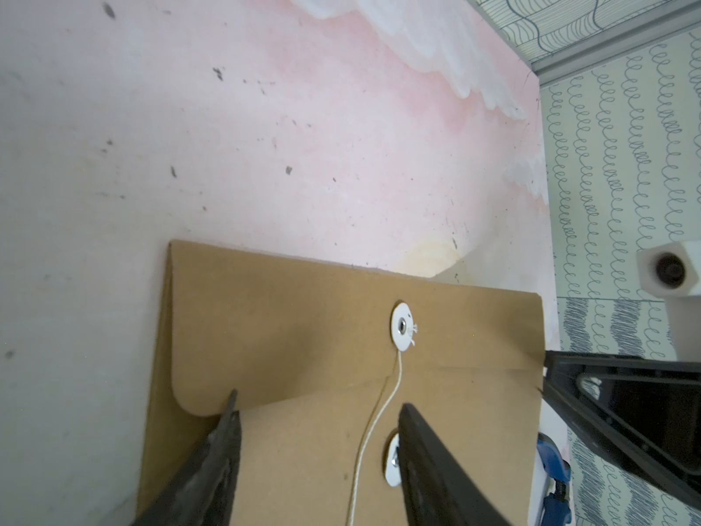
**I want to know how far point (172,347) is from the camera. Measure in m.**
Around 0.080 m.

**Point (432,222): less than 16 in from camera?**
yes

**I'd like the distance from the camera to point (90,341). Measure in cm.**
Close to 6.9 cm.

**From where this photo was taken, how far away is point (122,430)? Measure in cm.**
The depth is 7.4 cm.

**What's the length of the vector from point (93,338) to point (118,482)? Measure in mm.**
The distance is about 37 mm.

